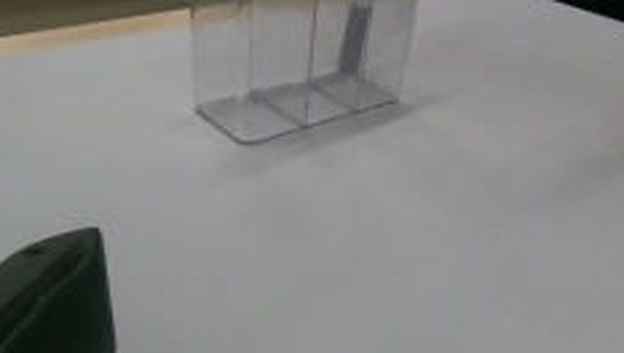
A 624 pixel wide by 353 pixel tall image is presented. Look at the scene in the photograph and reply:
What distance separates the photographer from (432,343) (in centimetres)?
21.2

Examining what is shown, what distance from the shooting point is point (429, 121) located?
0.371 metres

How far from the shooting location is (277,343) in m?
0.207

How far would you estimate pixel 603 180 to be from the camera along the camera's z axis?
32.6 cm

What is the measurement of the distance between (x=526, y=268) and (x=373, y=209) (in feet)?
0.248

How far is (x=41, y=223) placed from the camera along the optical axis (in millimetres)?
255

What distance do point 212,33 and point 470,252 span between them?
0.174 metres

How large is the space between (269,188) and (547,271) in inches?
5.37

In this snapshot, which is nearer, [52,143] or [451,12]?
[52,143]

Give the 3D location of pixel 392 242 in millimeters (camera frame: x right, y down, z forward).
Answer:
(37, 30, 263)

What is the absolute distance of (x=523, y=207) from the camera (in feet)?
0.971

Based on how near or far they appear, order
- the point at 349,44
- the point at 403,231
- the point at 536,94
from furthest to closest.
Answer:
the point at 536,94, the point at 349,44, the point at 403,231

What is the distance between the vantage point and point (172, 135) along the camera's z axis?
329 mm

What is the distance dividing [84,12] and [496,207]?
4.870 feet

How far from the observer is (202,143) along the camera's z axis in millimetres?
324

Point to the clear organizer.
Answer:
(306, 22)

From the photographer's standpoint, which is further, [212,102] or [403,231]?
[212,102]

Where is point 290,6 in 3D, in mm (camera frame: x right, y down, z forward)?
(-11, -85, 297)
